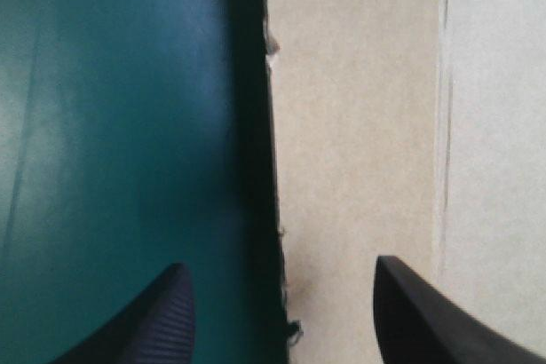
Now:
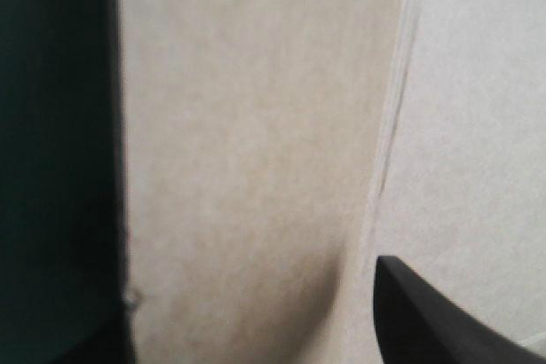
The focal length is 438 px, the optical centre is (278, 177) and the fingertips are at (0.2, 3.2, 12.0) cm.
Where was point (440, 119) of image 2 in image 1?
[486, 149]
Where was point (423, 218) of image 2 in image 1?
[488, 229]
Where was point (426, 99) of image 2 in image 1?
[470, 136]
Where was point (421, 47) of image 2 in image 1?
[458, 100]
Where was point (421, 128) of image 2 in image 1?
[470, 157]
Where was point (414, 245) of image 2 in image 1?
[483, 251]
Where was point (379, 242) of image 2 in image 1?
[451, 247]
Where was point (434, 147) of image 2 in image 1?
[485, 171]
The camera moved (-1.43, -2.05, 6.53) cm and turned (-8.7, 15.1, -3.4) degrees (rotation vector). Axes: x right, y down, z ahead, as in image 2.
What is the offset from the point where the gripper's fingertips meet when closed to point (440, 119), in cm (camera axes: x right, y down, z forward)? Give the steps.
Match in image 1: (486, 149)
Lens distortion: small
With the camera's turn undone = (486, 149) rotated by (8.7, -15.1, 3.4) degrees = (363, 94)
Parallax in x = 363 − 440 = -77 px
Pixels from centre = 363 − 278 = 85 px
Depth = (focal length × move right − pixels from centre × move ahead) / parallax = (438 × (-1.43) − 85 × 6.53) / (-77) = (-626.34 − 555.05) / (-77) = -1181.39 / (-77) = 15.3 cm
Right of the camera = (x − centre x) × depth / focal length = (440 − 278) × 15.3 / 438 = 5.7 cm
Down from the camera = (y − centre y) × depth / focal length = (119 − 177) × 15.3 / 438 = -2.0 cm
From the fingertips = (right, down, depth) − fingertips = (5.7, -2.0, 15.3) − (0.2, 3.2, 12.0) = (5.5, -5.2, 3.3) cm
Between the fingers? no
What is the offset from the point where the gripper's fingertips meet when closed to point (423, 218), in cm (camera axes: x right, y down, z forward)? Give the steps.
Match in image 1: (488, 229)
Lens distortion: small
With the camera's turn undone = (488, 229) rotated by (8.7, -15.1, 3.4) degrees = (357, 168)
Parallax in x = 357 − 423 = -66 px
Pixels from centre = 357 − 278 = 79 px
Depth = (focal length × move right − pixels from centre × move ahead) / parallax = (438 × (-1.43) − 79 × 6.53) / (-66) = (-626.34 − 515.87) / (-66) = -1142.21 / (-66) = 17.3 cm
Right of the camera = (x − centre x) × depth / focal length = (423 − 278) × 17.3 / 438 = 5.7 cm
Down from the camera = (y − centre y) × depth / focal length = (218 − 177) × 17.3 / 438 = 1.6 cm
From the fingertips = (right, down, depth) − fingertips = (5.7, 1.6, 17.3) − (0.2, 3.2, 12.0) = (5.5, -1.6, 5.3) cm
Between the fingers? no
